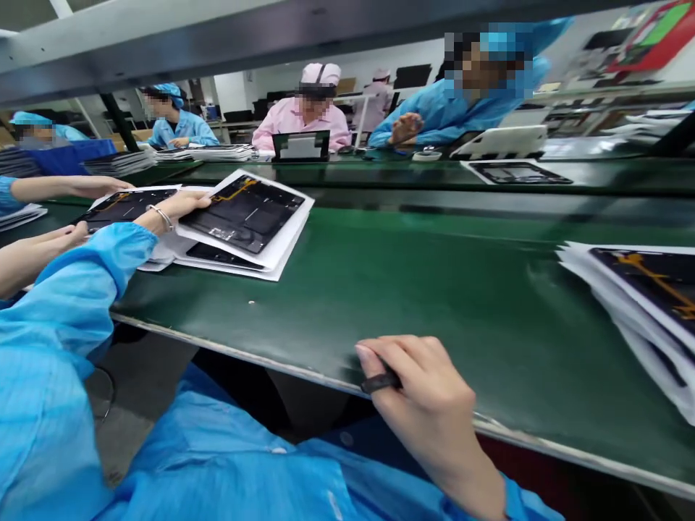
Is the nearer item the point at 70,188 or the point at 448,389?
the point at 448,389

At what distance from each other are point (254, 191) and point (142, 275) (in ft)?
1.011

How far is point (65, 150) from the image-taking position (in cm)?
60.5

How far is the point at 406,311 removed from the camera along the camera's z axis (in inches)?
13.89

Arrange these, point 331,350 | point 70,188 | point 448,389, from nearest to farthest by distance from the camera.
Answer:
1. point 448,389
2. point 331,350
3. point 70,188

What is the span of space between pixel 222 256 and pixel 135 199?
0.299 m

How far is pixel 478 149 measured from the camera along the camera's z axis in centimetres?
101.1

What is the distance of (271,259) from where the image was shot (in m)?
0.356

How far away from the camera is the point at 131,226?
218mm

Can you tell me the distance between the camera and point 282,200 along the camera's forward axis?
1.503 feet

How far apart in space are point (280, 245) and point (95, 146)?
136.9 centimetres

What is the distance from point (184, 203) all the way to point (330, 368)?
34.7cm

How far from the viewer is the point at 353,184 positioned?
115.8 cm

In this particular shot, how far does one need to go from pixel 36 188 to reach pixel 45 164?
825 millimetres

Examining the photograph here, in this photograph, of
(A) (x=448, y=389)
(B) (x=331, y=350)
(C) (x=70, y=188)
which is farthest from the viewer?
(C) (x=70, y=188)

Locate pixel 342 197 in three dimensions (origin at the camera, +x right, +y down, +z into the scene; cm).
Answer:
(-3.7, -55.9, 163.2)

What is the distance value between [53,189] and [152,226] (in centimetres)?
41.1

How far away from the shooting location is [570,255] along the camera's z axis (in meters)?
0.490

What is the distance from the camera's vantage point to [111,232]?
0.625 ft

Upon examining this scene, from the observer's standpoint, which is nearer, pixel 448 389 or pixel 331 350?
pixel 448 389

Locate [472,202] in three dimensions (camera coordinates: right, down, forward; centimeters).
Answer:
(56.3, -37.9, 144.6)

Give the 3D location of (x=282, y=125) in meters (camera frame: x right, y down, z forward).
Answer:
(-0.328, -0.974, 1.193)
